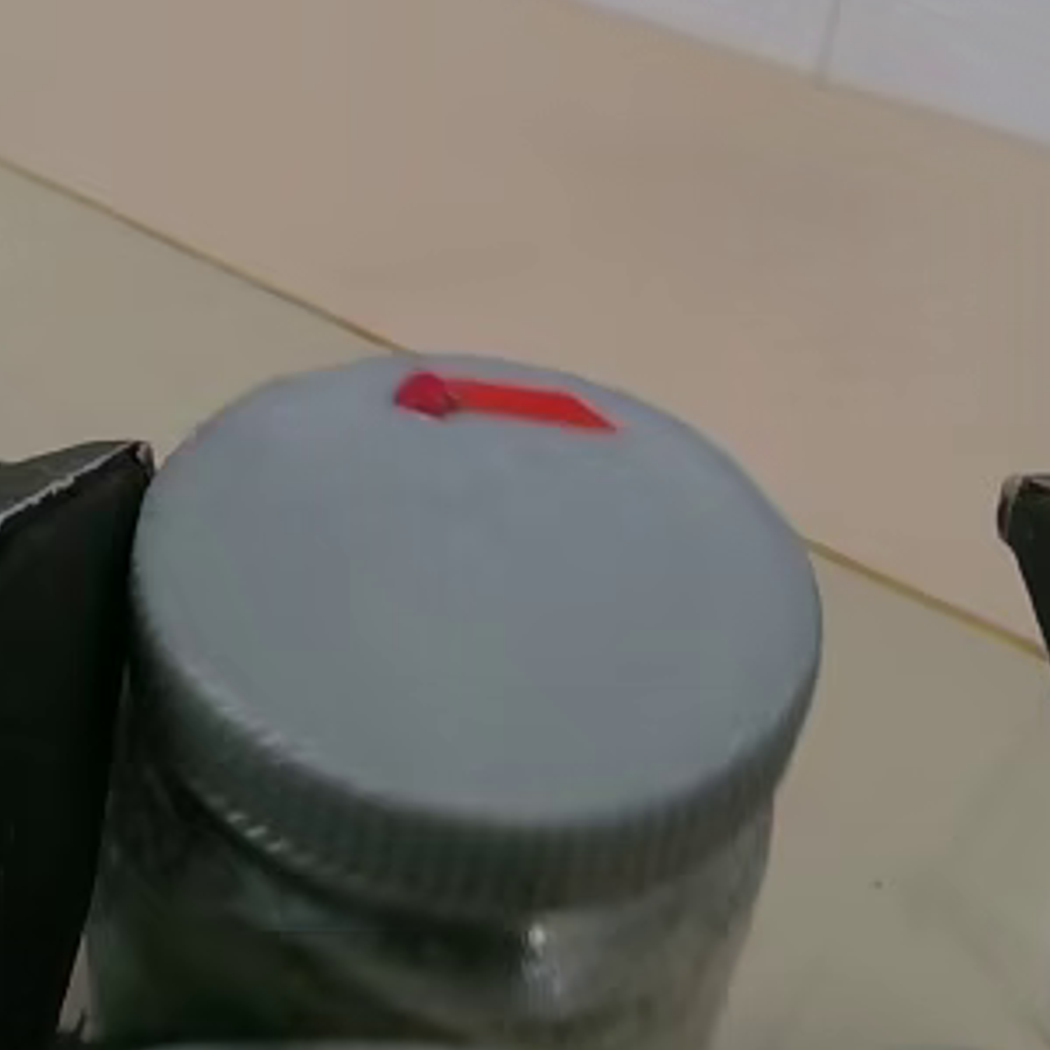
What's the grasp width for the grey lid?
Approximately 1.7 in.

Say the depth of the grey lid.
Approximately 3.3 in.

